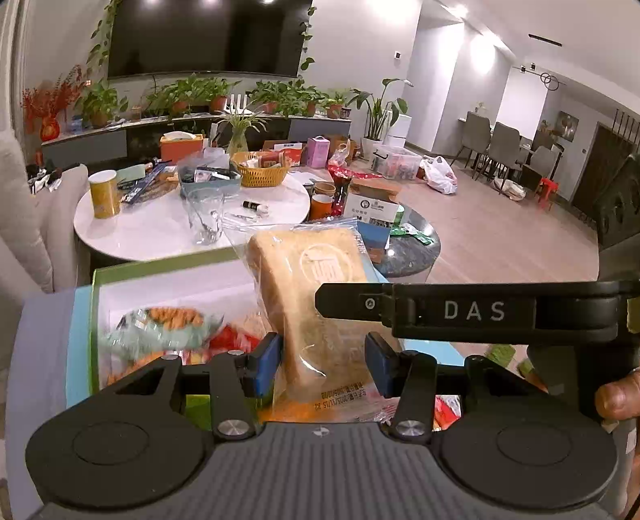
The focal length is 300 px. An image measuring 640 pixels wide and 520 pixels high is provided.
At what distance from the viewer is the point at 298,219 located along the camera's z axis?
83.5 cm

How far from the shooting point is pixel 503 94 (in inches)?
161.51

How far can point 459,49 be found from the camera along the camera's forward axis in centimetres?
310.3

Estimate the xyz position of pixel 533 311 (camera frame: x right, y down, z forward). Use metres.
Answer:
(0.060, 0.014, 0.068)

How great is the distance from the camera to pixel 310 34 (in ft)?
7.101

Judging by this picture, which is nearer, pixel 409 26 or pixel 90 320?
pixel 90 320

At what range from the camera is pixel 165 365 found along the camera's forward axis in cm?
8.4

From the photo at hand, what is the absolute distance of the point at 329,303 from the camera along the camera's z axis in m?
0.139

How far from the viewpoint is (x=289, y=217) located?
0.830m

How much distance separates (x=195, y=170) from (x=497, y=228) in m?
2.466

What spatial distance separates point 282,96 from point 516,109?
4319 mm

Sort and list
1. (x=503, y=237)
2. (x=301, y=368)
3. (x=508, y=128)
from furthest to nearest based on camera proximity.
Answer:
1. (x=508, y=128)
2. (x=503, y=237)
3. (x=301, y=368)

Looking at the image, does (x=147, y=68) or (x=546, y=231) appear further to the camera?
(x=546, y=231)

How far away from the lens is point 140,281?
33.5 centimetres

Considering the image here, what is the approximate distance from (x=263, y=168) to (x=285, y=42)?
1.959 meters

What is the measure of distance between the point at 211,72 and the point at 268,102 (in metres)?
0.555

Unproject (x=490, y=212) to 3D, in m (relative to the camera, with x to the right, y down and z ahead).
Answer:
(1.723, -0.495, 2.688)

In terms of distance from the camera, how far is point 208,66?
189.4 centimetres

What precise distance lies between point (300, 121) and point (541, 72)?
3964 mm

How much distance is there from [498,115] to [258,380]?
5.913 m

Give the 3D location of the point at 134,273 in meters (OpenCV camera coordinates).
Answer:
(-0.230, 0.016, 0.324)

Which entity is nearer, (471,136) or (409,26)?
(409,26)

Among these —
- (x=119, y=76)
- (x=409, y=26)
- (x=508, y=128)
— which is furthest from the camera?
(x=508, y=128)
